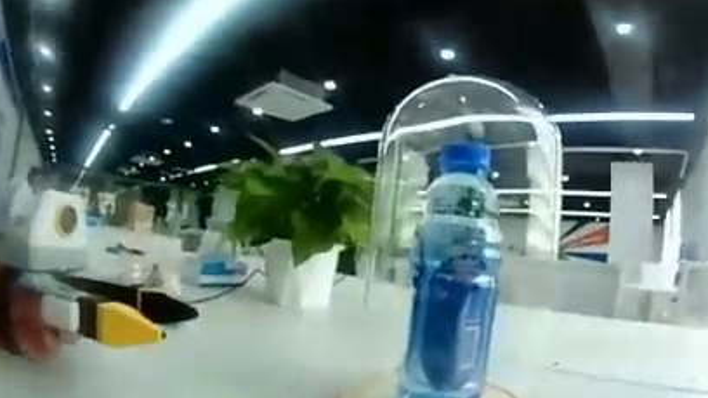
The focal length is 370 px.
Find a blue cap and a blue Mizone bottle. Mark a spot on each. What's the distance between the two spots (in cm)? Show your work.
Blue cap: at (467, 157), depth ≈ 27.3 cm
Blue Mizone bottle: at (455, 258), depth ≈ 25.4 cm
Offset in the image plane ≈ 7.7 cm
Depth offset = 27.3 - 25.4 = 1.9 cm
Total distance = √(offset in the image plane² + depth offset²) = √(7.7² + 1.9²) = 7.9 cm
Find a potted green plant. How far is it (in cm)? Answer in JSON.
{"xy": [304, 205], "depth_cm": 63.6}
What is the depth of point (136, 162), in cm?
515.1
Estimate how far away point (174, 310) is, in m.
0.264
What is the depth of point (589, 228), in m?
4.790
